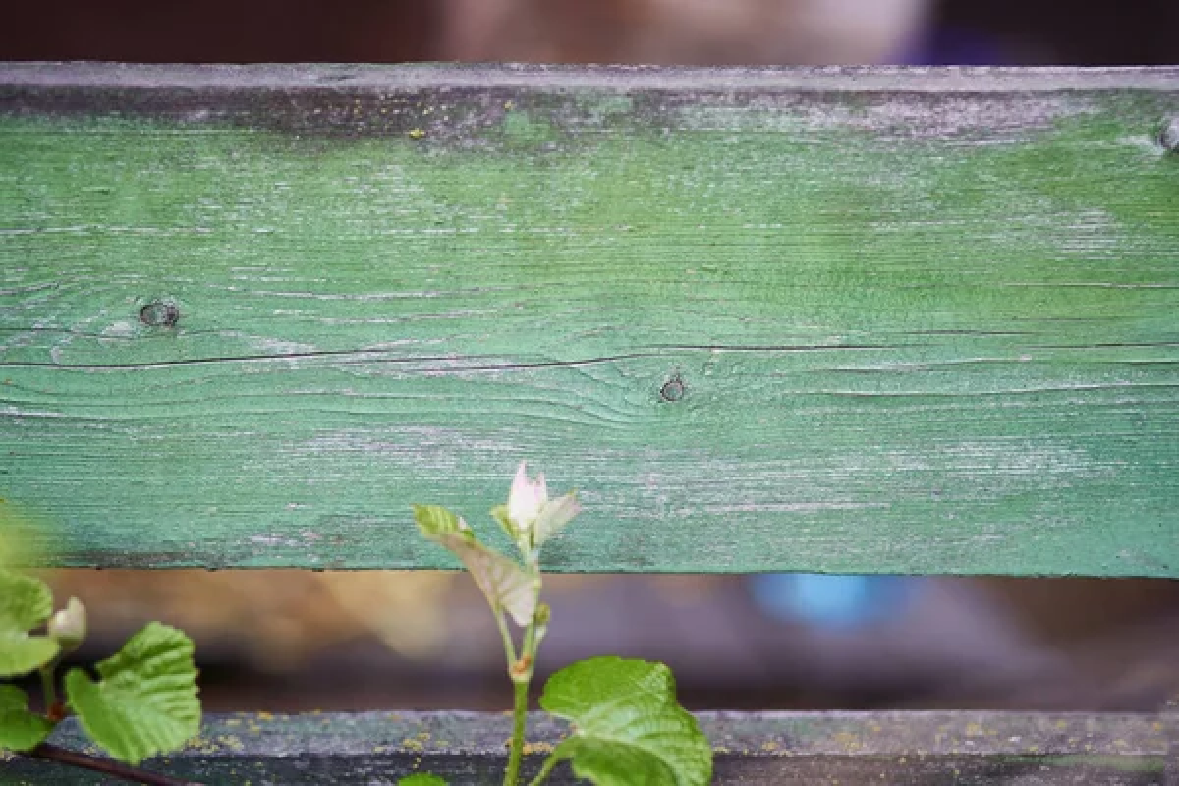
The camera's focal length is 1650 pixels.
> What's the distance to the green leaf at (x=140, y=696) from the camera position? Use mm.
Around 392 millimeters.
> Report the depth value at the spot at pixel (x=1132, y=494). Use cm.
Around 45.5 centimeters.
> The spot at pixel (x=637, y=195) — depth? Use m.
Around 0.432 meters.
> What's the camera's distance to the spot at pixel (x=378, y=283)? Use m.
Around 0.438 meters.
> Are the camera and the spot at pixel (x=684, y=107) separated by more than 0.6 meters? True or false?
False.
